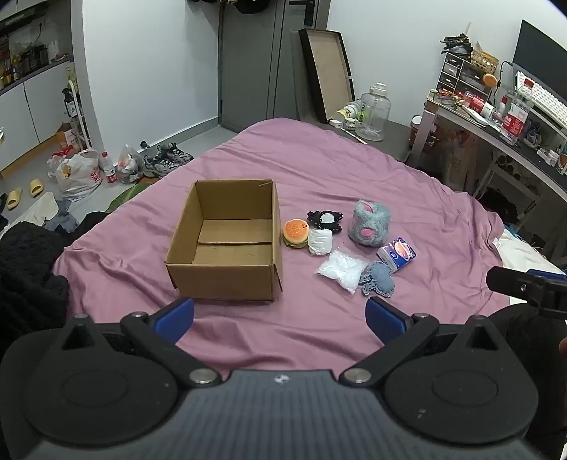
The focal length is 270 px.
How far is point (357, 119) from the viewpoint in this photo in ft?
3.34

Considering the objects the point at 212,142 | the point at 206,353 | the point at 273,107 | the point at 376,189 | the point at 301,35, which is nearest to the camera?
the point at 206,353

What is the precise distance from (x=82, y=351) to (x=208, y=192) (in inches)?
17.74

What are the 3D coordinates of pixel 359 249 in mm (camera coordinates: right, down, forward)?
(150, 25, 488)

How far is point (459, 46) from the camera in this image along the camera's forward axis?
2.127 ft

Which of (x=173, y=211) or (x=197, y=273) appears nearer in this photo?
(x=197, y=273)

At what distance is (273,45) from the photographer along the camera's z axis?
1.24 m

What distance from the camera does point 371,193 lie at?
2.057ft

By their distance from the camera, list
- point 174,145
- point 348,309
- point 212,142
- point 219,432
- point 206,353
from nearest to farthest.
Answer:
point 219,432
point 206,353
point 348,309
point 174,145
point 212,142

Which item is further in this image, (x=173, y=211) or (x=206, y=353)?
(x=173, y=211)

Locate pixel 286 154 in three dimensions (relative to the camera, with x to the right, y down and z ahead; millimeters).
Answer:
(15, -230, 717)

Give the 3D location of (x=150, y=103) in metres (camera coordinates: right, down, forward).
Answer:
(-0.780, -0.791, 1.294)

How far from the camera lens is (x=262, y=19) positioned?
3.769 feet

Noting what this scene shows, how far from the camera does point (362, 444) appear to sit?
0.04 m

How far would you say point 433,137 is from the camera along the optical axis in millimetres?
909

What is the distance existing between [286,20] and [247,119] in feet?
2.48

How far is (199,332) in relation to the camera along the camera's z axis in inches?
13.94

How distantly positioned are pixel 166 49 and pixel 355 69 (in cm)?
107.4

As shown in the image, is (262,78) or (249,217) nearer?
(249,217)

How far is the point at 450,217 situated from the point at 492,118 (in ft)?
1.56

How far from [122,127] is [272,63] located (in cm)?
94.9

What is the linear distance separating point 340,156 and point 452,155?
1.912 feet

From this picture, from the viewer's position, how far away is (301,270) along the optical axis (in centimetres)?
44.7
